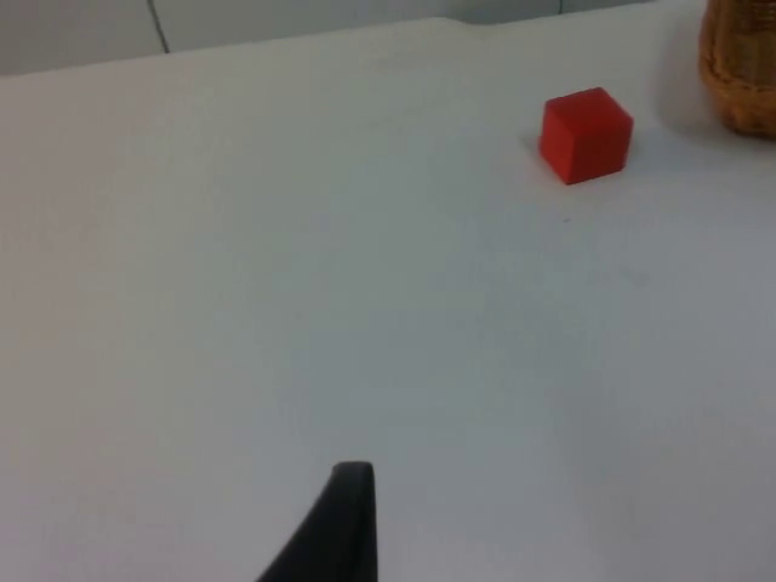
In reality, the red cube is 7 centimetres wide.
